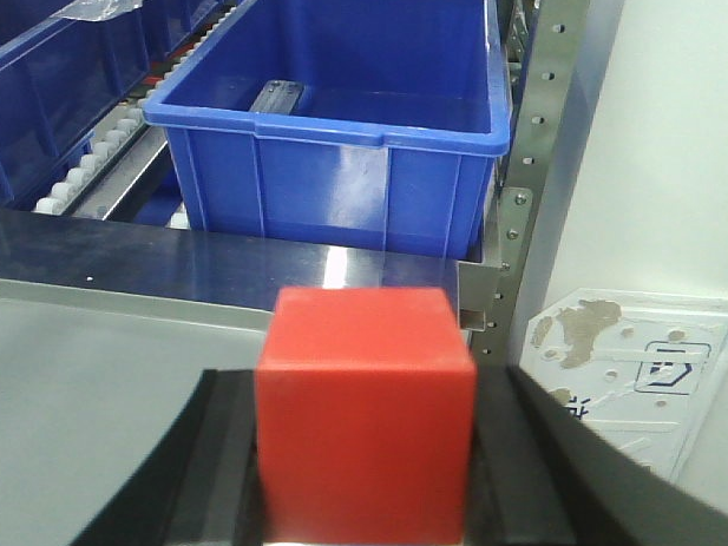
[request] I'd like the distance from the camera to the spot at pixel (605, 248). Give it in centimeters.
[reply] 81.9 cm
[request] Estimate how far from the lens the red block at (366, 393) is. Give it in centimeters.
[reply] 8.7 cm
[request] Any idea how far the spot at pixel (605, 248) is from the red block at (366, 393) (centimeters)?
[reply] 80.7 cm
